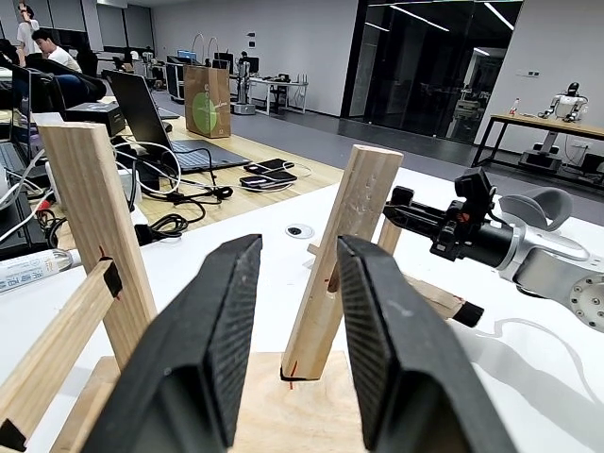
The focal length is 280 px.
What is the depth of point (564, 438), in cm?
26.8
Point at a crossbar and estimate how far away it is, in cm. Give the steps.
Pixel: (57, 352)
Endpoints: (37, 341), (73, 363)
Span in pixels = √((73 − 37)² + (363 − 341)²) = 42 px
Real span ≈ 2.3 cm
Distance from the camera = focal length × real span / span in pixels = 280 × 2.3 / 42 = 15.3 cm
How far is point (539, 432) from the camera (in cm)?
27.2
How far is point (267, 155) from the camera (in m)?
1.099
